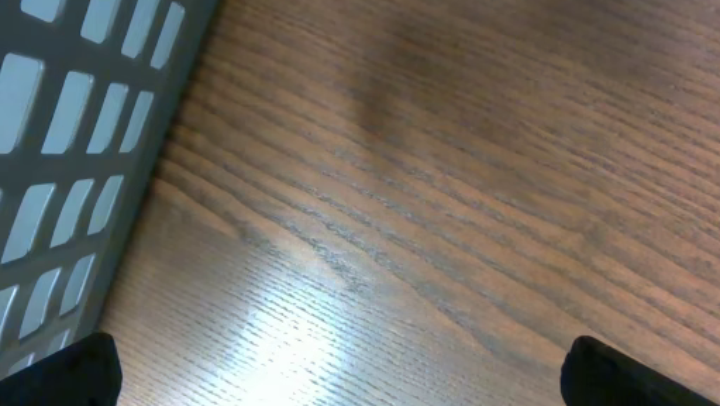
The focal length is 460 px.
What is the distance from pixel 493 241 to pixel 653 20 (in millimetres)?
121

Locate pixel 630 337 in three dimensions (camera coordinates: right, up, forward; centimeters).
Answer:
(12.6, -6.3, 21.8)

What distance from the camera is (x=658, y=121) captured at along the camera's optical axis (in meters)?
0.211

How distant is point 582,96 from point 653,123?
0.033m

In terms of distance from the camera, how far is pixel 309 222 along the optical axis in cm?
22.9

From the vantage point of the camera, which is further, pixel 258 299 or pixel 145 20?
pixel 258 299

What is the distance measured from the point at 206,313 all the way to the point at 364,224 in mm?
96

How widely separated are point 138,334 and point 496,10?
245mm

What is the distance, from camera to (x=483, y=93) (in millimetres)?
217

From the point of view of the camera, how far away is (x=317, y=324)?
0.759 feet

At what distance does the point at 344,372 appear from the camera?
23.2 centimetres

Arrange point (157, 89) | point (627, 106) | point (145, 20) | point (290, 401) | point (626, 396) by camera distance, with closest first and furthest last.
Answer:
point (626, 396) → point (145, 20) → point (157, 89) → point (627, 106) → point (290, 401)

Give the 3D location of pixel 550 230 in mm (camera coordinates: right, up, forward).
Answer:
(89, -13, 218)

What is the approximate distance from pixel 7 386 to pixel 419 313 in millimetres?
181

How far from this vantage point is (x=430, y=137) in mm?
221

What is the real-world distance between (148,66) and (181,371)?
15.9 centimetres

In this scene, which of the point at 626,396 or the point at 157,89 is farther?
the point at 157,89

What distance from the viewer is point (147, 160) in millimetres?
213

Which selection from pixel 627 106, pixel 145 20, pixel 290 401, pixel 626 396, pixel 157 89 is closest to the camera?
pixel 626 396

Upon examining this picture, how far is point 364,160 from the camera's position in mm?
224

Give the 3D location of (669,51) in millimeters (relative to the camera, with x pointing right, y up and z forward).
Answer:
(138, 68, 209)

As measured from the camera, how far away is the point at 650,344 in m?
0.217

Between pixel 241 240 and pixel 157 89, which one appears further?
pixel 241 240
